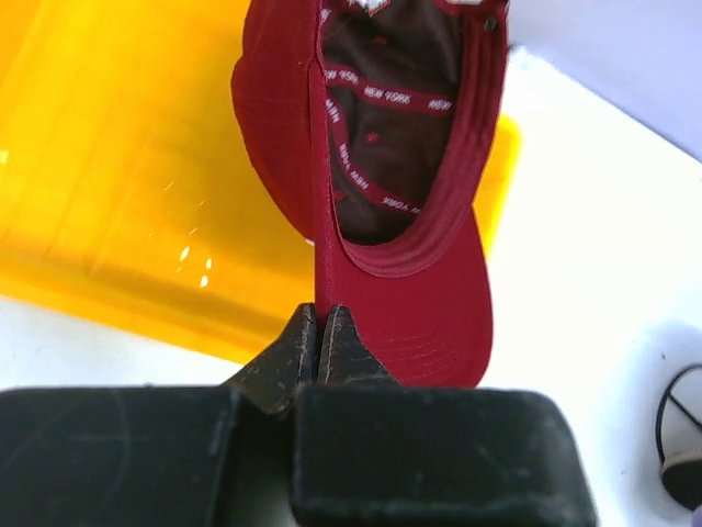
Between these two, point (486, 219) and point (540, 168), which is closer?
point (486, 219)

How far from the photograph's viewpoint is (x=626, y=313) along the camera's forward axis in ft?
1.580

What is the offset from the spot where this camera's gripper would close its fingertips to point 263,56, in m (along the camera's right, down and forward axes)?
(-0.026, -0.101, 0.022)

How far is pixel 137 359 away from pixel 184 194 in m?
0.124

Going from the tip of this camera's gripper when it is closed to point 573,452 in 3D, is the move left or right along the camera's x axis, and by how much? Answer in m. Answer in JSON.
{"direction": "right", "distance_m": 0.022}

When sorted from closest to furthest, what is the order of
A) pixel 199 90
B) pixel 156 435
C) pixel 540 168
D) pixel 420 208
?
pixel 156 435
pixel 420 208
pixel 199 90
pixel 540 168

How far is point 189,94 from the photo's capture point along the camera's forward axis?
0.314m

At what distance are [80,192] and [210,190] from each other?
85mm

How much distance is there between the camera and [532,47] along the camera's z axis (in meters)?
0.428

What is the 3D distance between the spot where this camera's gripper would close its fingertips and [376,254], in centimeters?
9.2

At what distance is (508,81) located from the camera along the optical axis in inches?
16.66

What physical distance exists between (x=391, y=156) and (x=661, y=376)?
17.79 inches

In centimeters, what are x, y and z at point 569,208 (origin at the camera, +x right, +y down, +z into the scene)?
(23.9, -6.3, 45.1)

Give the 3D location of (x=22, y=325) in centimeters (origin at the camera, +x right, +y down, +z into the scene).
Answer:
(-21.3, 3.9, 28.4)

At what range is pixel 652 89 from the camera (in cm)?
43.5

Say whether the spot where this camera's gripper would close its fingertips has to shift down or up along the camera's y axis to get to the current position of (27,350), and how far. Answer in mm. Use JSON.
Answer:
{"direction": "down", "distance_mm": 39}

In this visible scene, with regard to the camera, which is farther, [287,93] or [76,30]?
[76,30]

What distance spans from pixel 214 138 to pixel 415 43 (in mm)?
157

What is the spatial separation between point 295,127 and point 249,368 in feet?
0.339

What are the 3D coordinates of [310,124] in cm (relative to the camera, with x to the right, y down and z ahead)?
(-1.1, -5.0, 15.0)

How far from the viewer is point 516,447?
31 mm

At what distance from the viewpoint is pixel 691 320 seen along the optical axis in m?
0.521

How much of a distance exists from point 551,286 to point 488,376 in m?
0.116

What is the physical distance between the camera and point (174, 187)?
1.023 ft

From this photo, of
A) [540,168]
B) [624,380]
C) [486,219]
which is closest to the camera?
[486,219]

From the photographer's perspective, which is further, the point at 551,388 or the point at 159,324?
the point at 551,388

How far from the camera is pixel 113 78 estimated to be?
0.973ft
